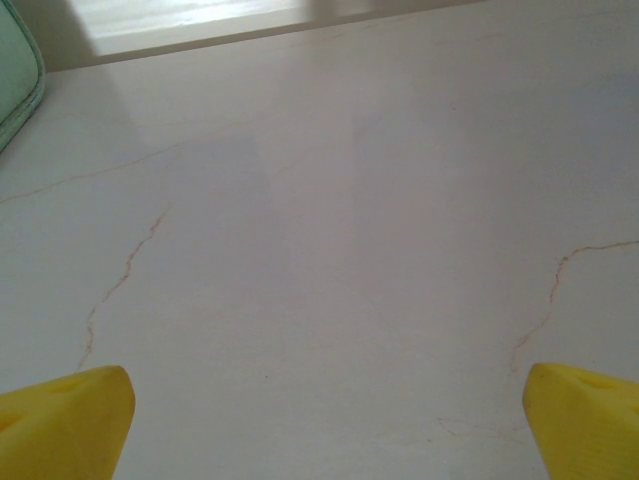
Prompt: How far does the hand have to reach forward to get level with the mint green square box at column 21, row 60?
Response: 26.5 centimeters

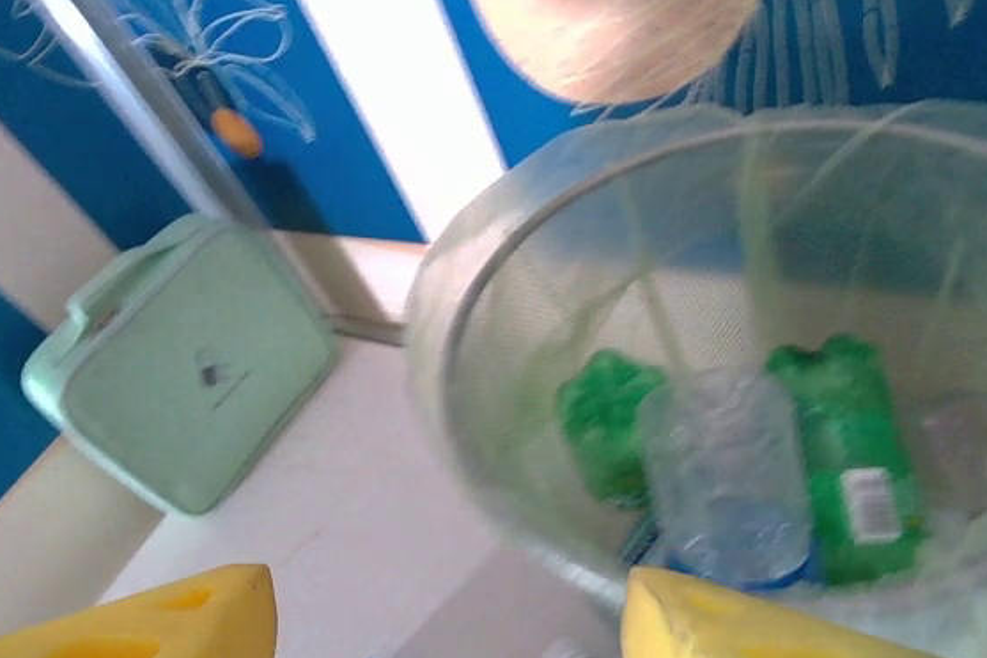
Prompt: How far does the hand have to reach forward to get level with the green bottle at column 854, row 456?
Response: 19.5 centimeters

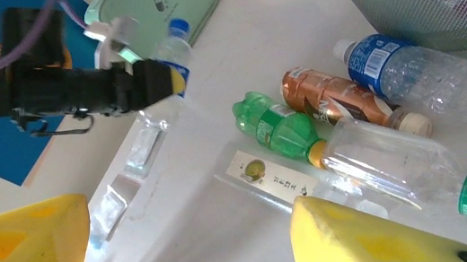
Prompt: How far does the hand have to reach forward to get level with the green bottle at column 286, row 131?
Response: 27.4 centimeters

